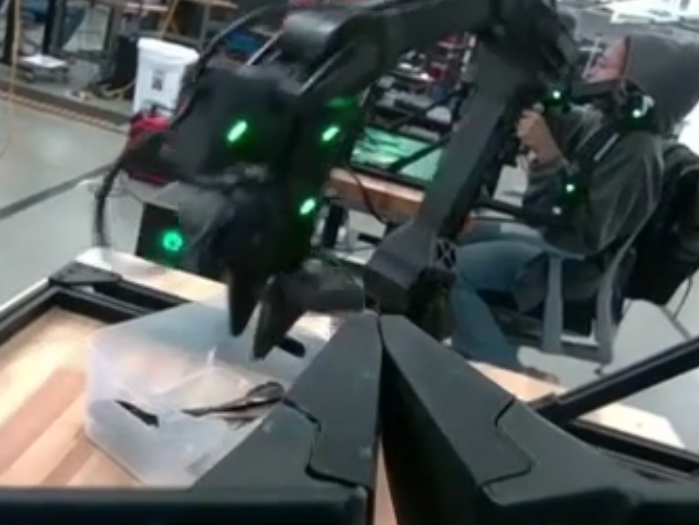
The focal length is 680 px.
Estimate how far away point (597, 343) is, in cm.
206.1
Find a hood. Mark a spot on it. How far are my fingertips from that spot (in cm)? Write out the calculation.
Where the fingertips would meet: pixel (380, 349), depth ≈ 11.0 cm
Hood: pixel (674, 68), depth ≈ 171.2 cm
Forward = object depth − fingertip depth = 171.2 − 11.0 = 160.2 cm
Right of the fingertips ≈ 89.7 cm
Down from the fingertips ≈ -42.9 cm
Distance = √(forward² + right² + down²) = √(160.2² + 89.7² + (-42.9)²) = 188.5 cm
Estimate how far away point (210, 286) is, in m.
0.86
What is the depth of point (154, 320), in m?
0.61
